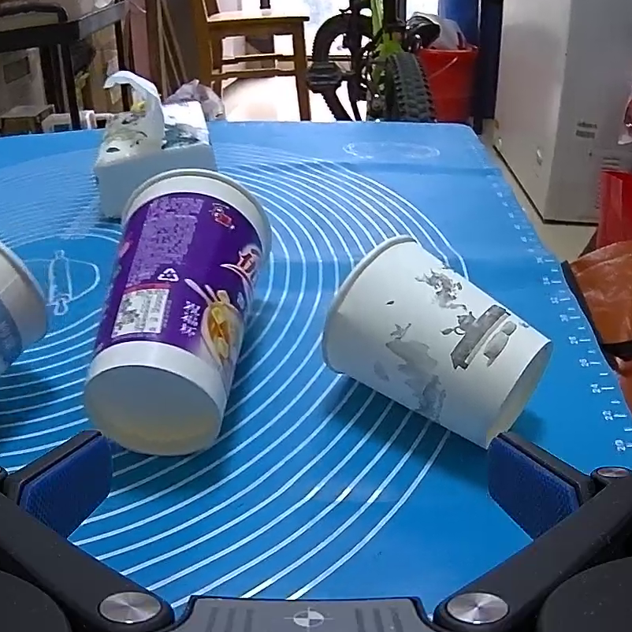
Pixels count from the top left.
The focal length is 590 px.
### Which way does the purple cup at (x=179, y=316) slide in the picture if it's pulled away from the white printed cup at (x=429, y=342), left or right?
left

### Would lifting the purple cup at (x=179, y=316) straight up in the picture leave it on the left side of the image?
yes

